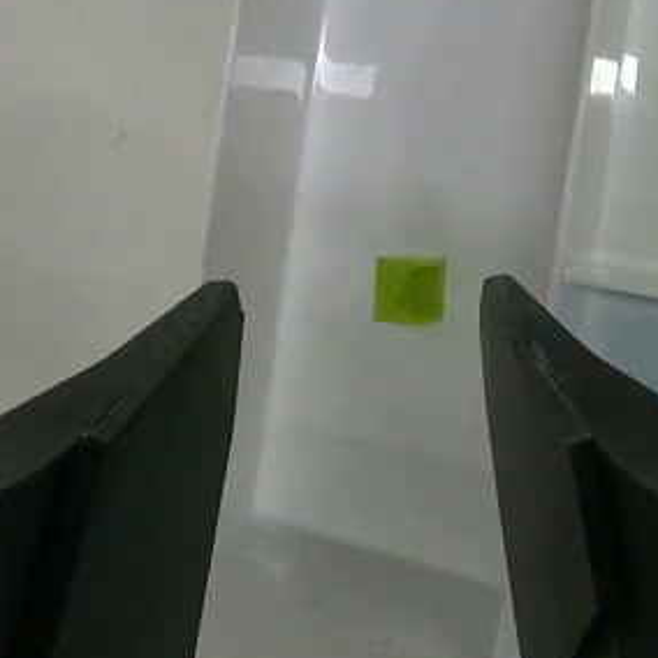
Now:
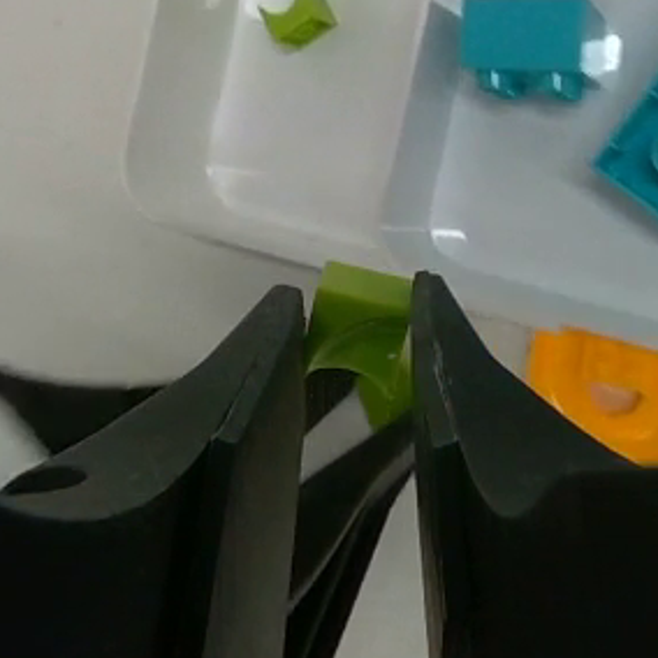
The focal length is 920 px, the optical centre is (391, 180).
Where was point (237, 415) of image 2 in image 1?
on the gripper
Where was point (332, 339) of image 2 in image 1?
moved
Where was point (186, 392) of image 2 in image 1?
on the gripper
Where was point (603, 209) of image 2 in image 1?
out of view
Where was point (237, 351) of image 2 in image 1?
on the gripper
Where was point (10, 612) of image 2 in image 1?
on the gripper
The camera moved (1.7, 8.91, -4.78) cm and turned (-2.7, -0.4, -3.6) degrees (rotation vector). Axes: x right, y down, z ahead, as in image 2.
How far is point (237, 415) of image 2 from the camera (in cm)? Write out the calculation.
Match in image 1: it moves with the camera, so can't triangulate
Depth ≈ 9.8 cm
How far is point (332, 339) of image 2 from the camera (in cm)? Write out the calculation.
Match in image 1: it moved, so can't triangulate
Depth ≈ 14.9 cm
